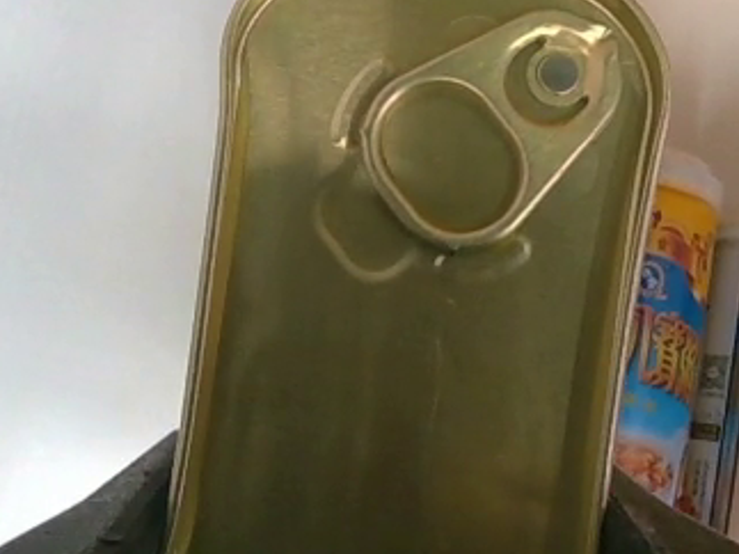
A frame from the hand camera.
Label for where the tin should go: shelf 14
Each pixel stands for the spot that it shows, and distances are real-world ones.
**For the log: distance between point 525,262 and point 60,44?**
25.1 cm

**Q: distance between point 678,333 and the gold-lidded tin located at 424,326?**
16.0 cm

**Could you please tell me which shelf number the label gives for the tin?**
The label gives shelf 14 for the tin.

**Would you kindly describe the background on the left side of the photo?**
The left side shows a plain, pale whitish surface.

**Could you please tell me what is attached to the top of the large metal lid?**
A metal pull ring is attached to the lid.

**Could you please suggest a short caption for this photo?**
Close-up of a gold pull-tab tin

